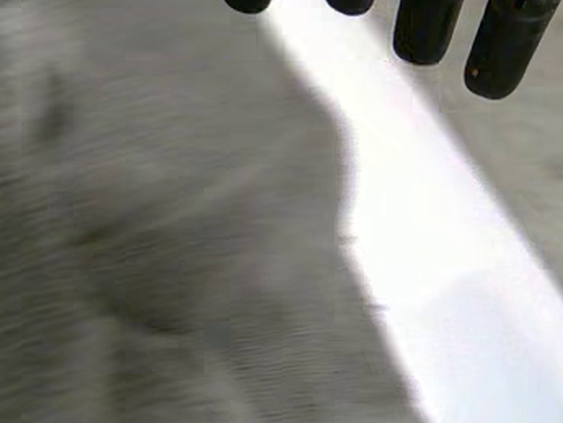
distance camera to the spot at pixel (558,106) = 67 cm
camera depth of the grey towel at (147,342) = 25 cm
measured distance the grey towel at (147,342) to the spot at pixel (101,280) = 3 cm
